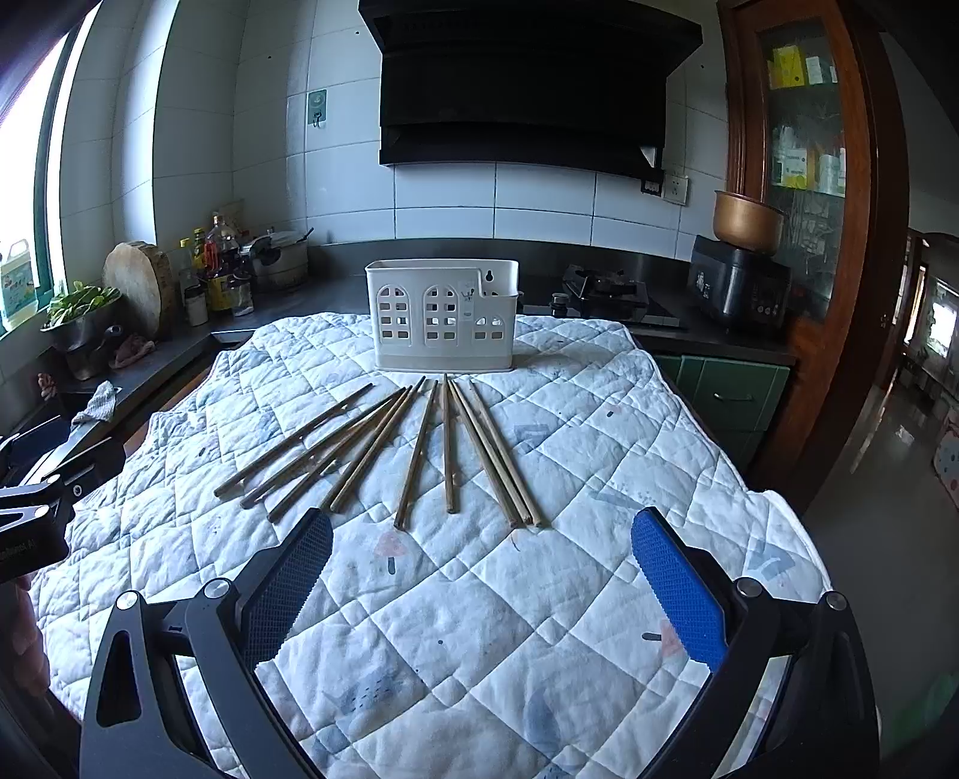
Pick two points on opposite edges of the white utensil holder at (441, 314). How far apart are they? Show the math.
Actual size ≈ 18.7 cm
Opposite edges: (371, 316), (514, 316)
Apparent size = 514 − 371 = 143 px
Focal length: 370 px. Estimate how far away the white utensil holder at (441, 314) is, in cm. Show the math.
Distance = focal length × actual size ÷ apparent size = 370 × 18.7 ÷ 143 = 48.4 cm
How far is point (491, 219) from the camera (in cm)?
109.6
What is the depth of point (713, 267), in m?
0.795
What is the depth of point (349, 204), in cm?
106.3
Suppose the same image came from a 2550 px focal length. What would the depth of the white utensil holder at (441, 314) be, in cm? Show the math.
Distance = focal length × actual size ÷ apparent size = 2550 × 18.7 ÷ 143 = 333.5 cm
